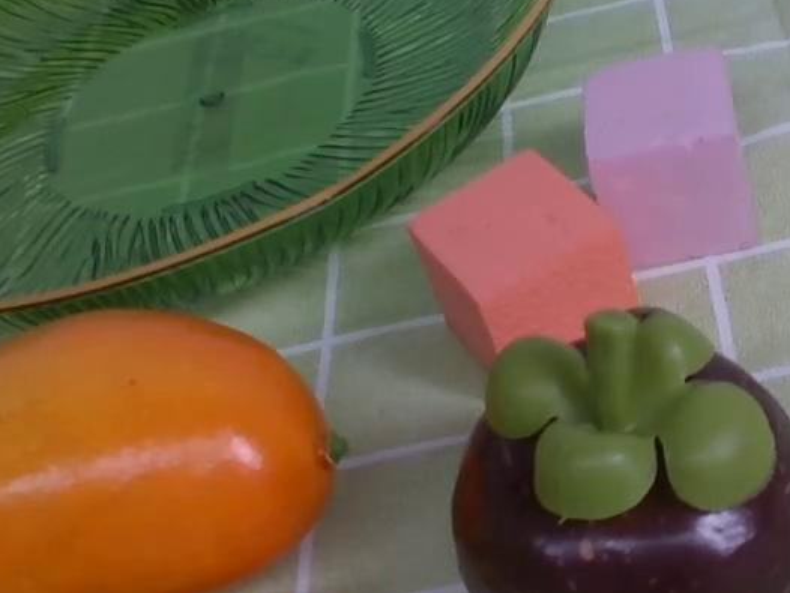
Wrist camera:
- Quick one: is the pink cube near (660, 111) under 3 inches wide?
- yes
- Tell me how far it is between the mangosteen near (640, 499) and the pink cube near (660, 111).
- 125 millimetres
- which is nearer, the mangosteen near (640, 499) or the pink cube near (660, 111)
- the mangosteen
